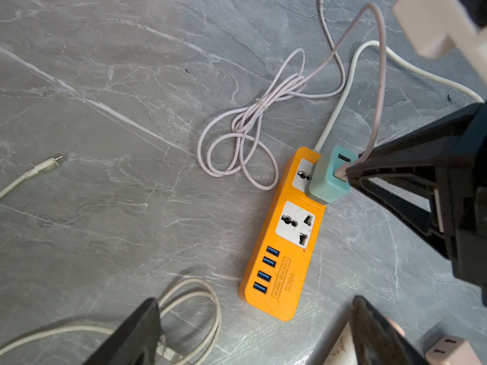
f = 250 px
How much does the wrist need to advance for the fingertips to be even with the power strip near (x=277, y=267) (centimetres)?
Around 10.1cm.
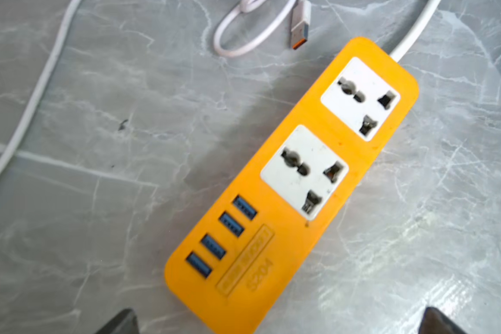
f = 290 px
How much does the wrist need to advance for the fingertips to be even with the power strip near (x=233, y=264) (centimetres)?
Around 3.9cm.
